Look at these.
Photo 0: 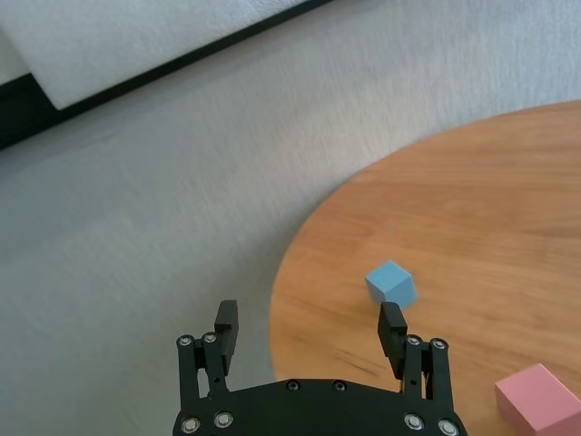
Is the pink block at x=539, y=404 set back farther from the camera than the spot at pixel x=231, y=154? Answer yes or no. no
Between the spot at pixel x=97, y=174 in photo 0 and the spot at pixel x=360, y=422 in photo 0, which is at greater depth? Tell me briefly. The more distant is the spot at pixel x=97, y=174 in photo 0.
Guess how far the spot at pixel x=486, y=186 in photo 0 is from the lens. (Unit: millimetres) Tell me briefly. Looks like 416 mm.
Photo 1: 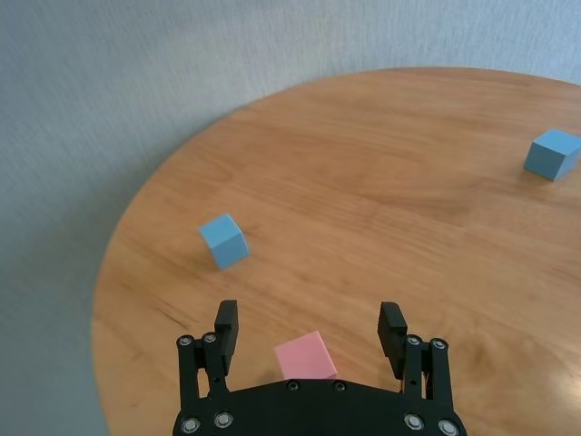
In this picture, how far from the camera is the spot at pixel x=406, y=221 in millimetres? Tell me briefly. Maybe 320 mm.
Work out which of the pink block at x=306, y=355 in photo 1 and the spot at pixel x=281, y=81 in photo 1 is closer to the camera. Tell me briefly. Should be the pink block at x=306, y=355 in photo 1.
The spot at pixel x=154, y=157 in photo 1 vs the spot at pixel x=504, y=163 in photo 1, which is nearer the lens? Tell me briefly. Pretty sure it's the spot at pixel x=504, y=163 in photo 1.
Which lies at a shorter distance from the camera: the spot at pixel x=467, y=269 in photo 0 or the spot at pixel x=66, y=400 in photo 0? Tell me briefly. The closer one is the spot at pixel x=467, y=269 in photo 0.
